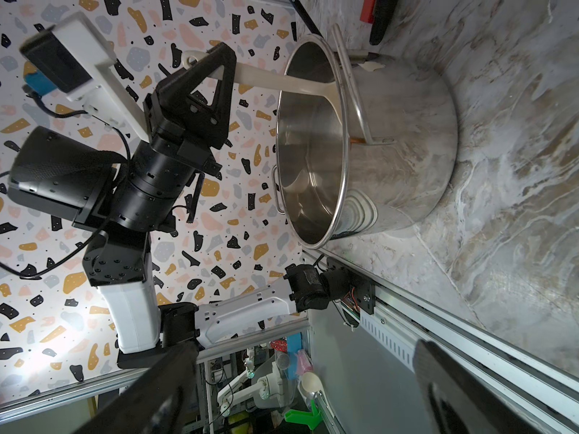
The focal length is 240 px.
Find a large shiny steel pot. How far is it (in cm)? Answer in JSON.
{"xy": [364, 170], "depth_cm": 25.1}
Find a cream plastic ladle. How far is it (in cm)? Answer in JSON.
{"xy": [250, 76], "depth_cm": 24.8}
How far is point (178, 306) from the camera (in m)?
0.479
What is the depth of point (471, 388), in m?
0.069
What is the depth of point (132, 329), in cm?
37.9
